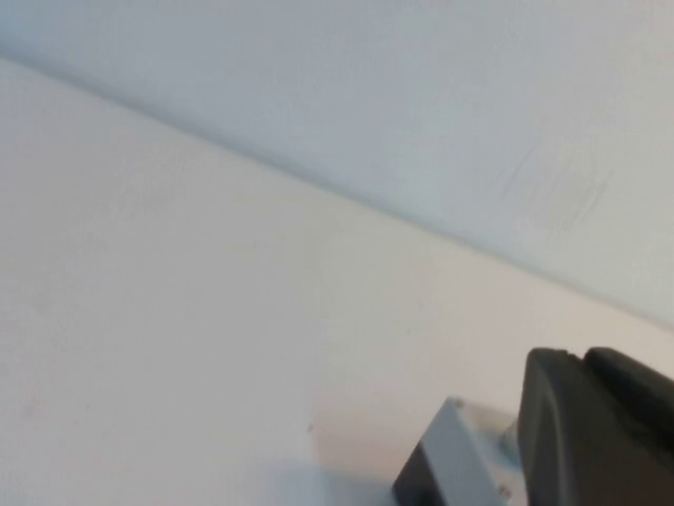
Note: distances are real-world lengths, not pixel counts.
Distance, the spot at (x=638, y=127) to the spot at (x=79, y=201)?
Best guess: 0.561 m.
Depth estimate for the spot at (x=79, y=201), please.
0.531 m or so.
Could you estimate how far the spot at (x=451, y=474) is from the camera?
Roughly 0.332 m from the viewpoint.
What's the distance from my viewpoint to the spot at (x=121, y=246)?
0.501 m or so.
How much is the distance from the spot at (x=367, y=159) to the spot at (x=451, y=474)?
Approximately 0.415 m.
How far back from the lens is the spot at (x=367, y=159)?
About 0.683 m.
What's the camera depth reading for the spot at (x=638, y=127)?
It's about 0.680 m away.
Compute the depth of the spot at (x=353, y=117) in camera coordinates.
Close to 0.655 m.
